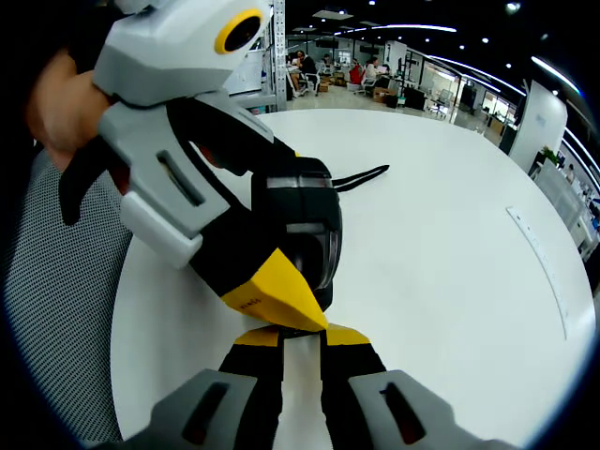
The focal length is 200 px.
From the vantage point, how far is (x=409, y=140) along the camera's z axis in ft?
1.105

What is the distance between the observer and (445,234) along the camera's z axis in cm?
17.3

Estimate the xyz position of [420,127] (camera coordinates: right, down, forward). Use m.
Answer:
(0.318, -0.283, 0.415)

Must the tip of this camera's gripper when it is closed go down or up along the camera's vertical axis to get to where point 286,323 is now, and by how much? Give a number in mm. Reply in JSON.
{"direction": "up", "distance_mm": 20}

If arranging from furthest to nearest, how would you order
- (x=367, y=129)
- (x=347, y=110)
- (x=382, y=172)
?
(x=347, y=110) > (x=367, y=129) > (x=382, y=172)

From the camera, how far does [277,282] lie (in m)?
0.071

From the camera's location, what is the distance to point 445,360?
0.095 metres

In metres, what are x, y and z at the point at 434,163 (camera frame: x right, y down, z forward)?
(0.229, -0.120, 0.276)

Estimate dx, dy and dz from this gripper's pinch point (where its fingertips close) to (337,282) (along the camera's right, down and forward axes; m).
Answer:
(0.022, -0.024, 0.018)

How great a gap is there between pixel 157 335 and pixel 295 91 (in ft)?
13.540

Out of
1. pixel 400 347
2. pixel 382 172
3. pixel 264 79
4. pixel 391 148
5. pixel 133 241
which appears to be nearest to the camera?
pixel 400 347

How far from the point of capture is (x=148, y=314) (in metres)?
0.118

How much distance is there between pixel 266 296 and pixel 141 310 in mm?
143

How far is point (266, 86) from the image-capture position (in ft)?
2.608

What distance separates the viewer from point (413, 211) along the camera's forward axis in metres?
0.194

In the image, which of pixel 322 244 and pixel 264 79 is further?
pixel 264 79

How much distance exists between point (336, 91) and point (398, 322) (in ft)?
16.431

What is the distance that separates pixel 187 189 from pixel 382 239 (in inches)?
6.19

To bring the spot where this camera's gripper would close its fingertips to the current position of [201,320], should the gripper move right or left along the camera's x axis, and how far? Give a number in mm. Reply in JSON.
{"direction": "left", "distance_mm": 79}

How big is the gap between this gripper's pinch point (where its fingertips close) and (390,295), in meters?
0.064

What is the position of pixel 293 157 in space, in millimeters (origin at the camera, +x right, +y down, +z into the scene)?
(-5, -40, 100)

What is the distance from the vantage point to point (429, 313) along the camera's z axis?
122mm

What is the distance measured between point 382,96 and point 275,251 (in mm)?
4416

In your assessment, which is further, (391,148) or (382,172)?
(391,148)

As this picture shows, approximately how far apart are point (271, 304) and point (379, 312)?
91 mm

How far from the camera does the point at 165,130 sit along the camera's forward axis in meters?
0.063
